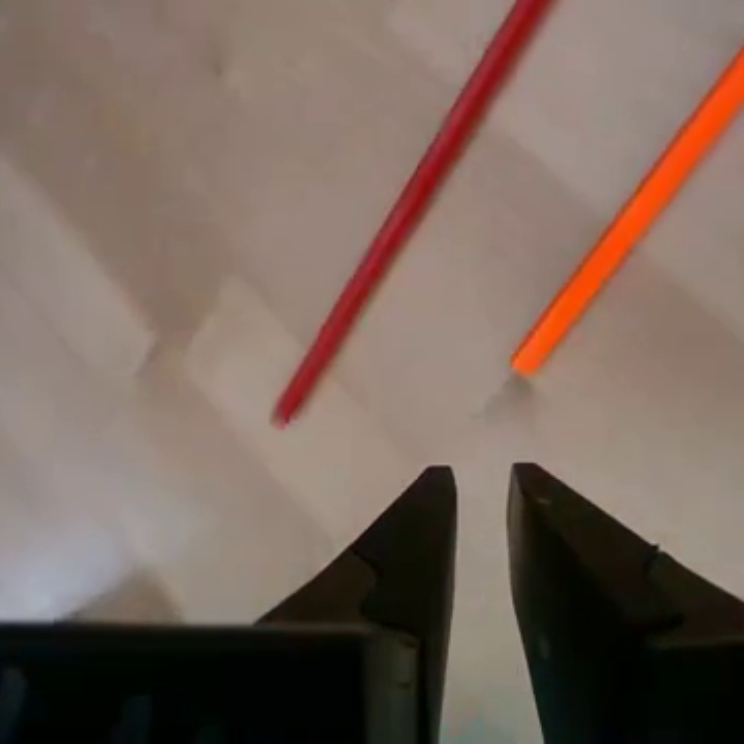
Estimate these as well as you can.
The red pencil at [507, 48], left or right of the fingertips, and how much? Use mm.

Something like 12 mm right.

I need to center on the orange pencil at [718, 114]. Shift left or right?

Right, I think.

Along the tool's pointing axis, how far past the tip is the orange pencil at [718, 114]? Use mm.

76 mm more.

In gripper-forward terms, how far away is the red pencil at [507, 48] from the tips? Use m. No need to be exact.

About 0.10 m, forward only.

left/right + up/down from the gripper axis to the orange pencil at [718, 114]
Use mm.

Go 60 mm right and 61 mm up.

